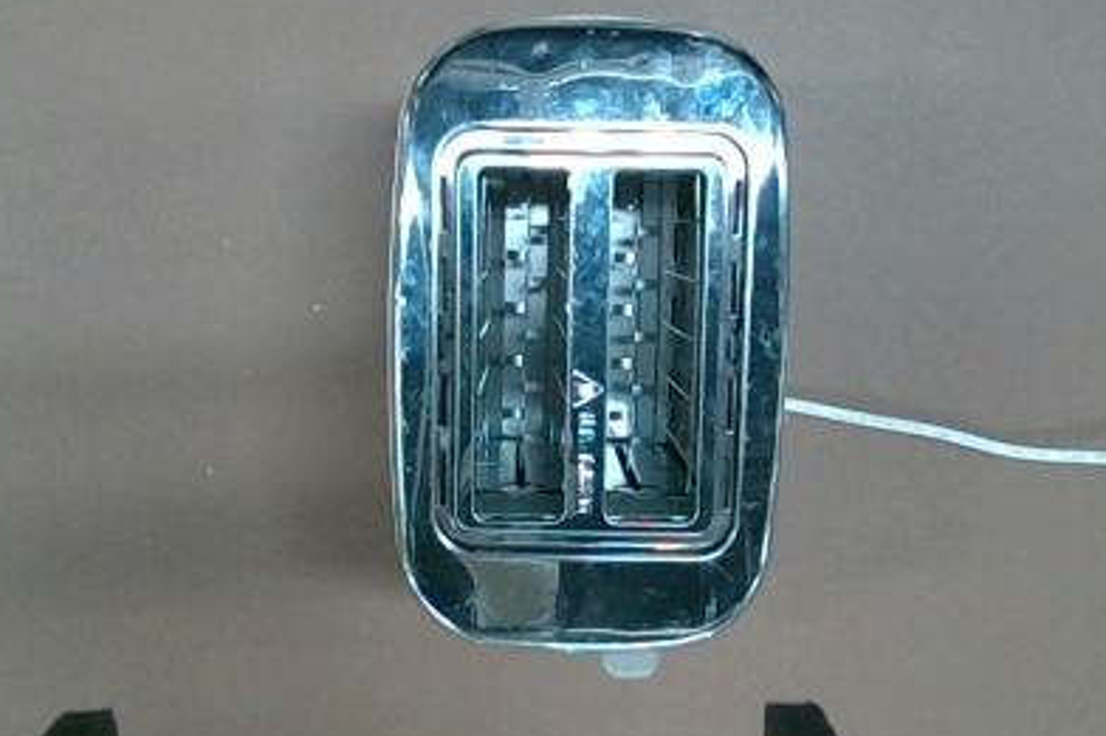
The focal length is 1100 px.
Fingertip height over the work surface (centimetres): 44.1
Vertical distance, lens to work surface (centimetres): 59.8
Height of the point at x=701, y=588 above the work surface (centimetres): 17.9
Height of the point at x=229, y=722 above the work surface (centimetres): 0.0
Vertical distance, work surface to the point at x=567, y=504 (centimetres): 17.4
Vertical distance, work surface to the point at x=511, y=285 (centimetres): 13.9
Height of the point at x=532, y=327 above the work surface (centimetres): 13.7
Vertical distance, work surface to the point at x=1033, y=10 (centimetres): 0.0
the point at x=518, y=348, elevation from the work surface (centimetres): 13.8
